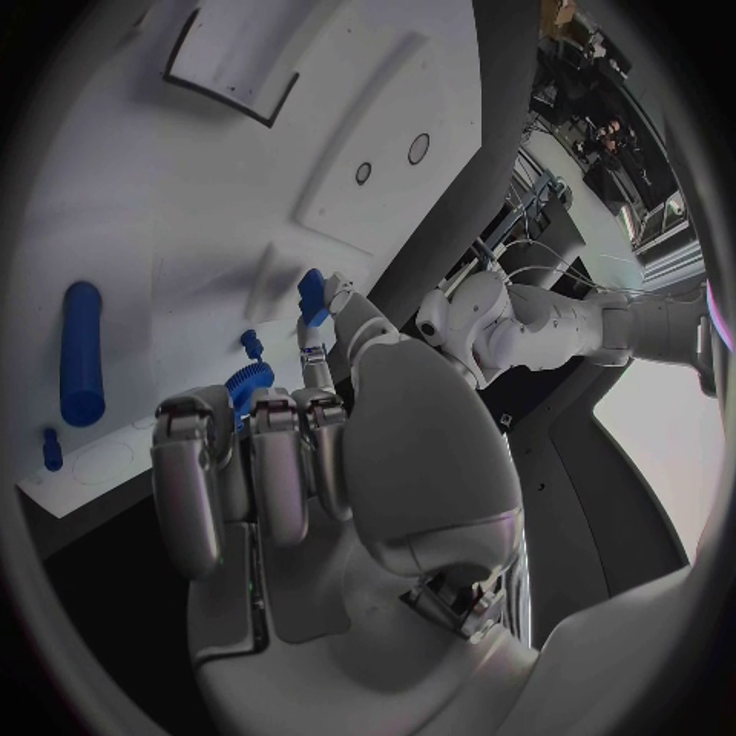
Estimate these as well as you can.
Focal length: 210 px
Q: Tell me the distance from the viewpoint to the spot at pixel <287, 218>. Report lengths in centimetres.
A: 10.2 cm
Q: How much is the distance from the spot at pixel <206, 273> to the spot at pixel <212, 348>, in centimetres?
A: 5.7 cm
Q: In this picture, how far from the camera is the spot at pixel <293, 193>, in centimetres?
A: 9.3 cm
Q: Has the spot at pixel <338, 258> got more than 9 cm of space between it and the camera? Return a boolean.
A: true
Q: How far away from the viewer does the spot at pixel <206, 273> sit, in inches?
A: 3.3 in
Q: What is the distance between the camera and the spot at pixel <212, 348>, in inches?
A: 5.0 in
